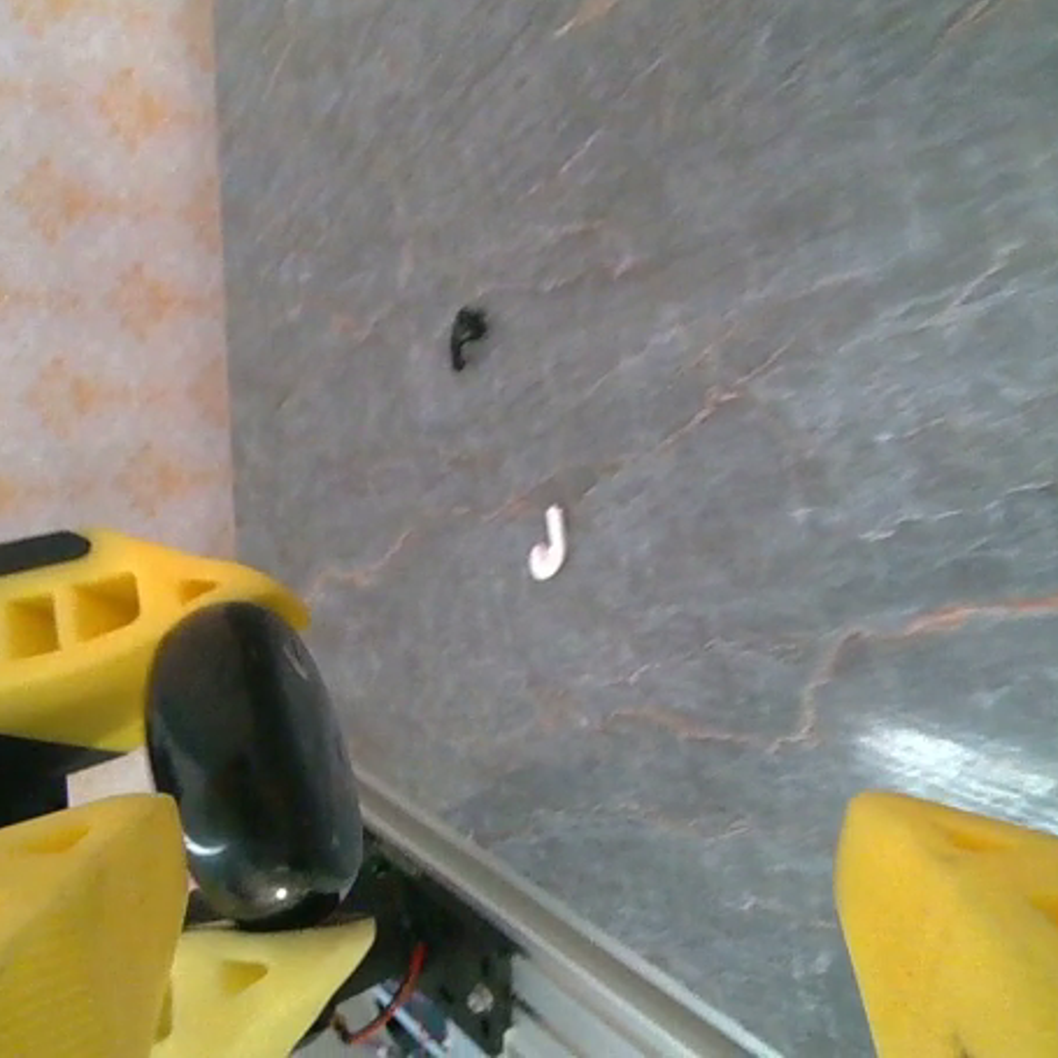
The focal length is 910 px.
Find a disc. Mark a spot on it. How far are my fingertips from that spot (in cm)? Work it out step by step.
Where the fingertips would meet: at (510, 834), depth ≈ 9.3 cm
Disc: at (254, 756), depth ≈ 11.9 cm
Forward = object depth - fingertip depth = 11.9 - 9.3 = 2.6 cm
Right of the fingertips ≈ -3.4 cm
Down from the fingertips ≈ 0.0 cm
Total distance = sqrt(forward^2 + right^2 + down^2) = sqrt(2.6^2 + (-3.4)^2 + 0.0^2) = 4.3 cm
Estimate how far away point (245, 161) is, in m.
0.608
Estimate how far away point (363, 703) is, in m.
0.556
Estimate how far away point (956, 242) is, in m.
0.256
